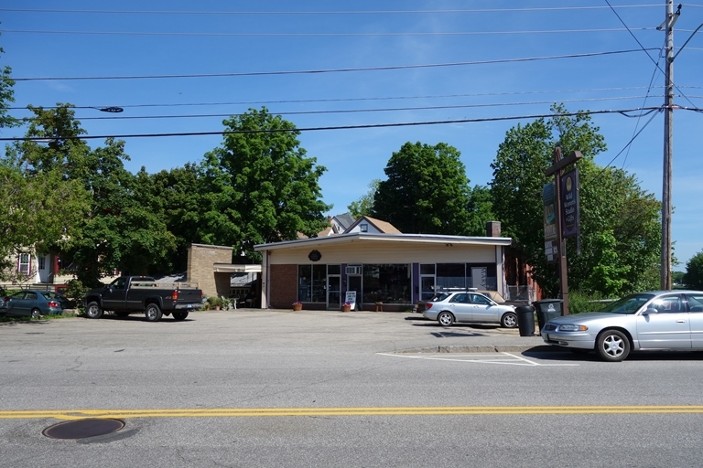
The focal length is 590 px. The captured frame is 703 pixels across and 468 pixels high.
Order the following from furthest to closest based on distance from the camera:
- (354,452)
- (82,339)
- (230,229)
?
(230,229)
(82,339)
(354,452)

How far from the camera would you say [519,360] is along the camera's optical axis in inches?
486

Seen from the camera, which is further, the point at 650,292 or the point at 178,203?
the point at 178,203

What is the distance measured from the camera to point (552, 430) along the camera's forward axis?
6535mm

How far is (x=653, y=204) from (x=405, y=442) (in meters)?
42.3

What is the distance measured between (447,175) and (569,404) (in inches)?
1933

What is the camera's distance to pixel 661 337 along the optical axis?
39.6 ft

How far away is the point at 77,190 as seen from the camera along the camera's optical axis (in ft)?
77.2

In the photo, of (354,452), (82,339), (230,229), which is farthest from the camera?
(230,229)

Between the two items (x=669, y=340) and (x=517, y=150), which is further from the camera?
(x=517, y=150)

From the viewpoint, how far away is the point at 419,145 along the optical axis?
57.2 metres

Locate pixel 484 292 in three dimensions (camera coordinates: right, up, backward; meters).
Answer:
(5.54, -2.46, -24.41)

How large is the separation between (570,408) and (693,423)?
1.38 m

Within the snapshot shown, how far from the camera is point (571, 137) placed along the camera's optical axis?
130 feet

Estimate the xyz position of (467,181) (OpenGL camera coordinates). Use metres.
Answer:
(11.28, 5.13, -57.12)

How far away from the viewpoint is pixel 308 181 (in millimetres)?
45719

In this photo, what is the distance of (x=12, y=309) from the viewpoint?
2798cm

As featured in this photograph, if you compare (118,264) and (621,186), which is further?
(621,186)

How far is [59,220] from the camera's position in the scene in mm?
22141

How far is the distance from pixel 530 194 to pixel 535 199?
0.51 metres

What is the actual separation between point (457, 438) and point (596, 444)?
140 centimetres

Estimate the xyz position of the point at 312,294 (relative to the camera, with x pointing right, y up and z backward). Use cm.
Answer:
(-230, -360, -3469)

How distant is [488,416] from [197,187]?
4101 centimetres
